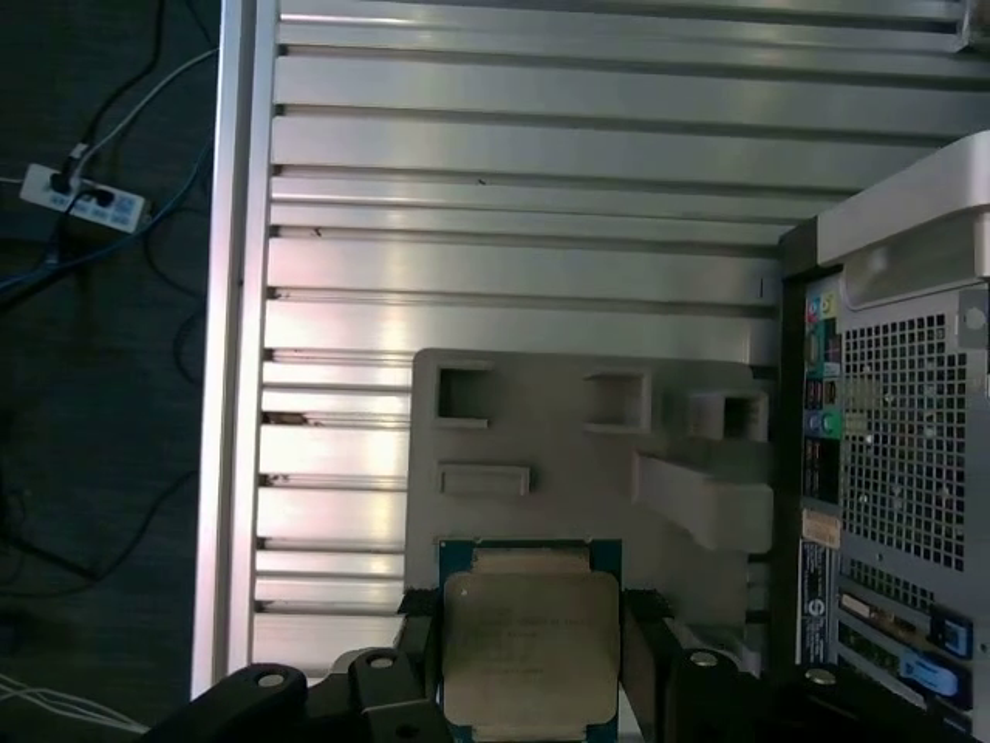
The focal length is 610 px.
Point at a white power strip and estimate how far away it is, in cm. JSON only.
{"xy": [126, 212], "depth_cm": 114.9}
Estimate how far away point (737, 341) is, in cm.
39.4
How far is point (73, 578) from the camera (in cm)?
115.7
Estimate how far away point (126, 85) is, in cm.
117.8
